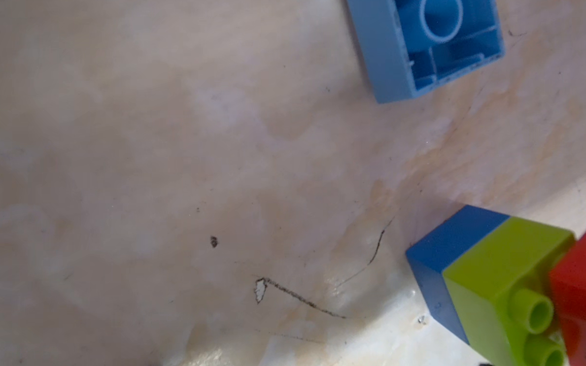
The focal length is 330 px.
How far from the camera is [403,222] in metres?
0.115

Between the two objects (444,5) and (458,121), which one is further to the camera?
(458,121)

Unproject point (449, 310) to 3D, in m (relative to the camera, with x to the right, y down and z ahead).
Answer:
(0.052, 0.040, 0.103)

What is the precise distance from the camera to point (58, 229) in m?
0.087

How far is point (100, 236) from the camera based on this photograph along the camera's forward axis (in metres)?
0.090

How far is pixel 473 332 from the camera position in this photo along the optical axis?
0.314ft

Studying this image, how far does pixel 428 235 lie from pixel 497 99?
0.177 ft

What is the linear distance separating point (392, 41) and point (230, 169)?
2.14 inches

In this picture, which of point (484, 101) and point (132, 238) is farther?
point (484, 101)

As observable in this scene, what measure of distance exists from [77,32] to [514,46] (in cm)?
13.8

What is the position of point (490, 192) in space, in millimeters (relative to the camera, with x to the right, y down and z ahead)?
(77, 4, 124)

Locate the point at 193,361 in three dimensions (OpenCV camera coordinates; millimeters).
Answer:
(-31, 52, 100)

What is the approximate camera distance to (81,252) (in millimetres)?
89

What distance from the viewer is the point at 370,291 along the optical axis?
11.4 centimetres

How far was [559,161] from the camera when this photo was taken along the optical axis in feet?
0.432

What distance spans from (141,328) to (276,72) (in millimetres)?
80

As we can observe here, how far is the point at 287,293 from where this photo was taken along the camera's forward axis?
4.17 inches

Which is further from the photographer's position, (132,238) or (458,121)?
(458,121)

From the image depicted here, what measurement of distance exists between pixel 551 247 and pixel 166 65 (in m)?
0.113

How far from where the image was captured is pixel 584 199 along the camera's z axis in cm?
13.8

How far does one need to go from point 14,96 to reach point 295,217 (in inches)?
2.98
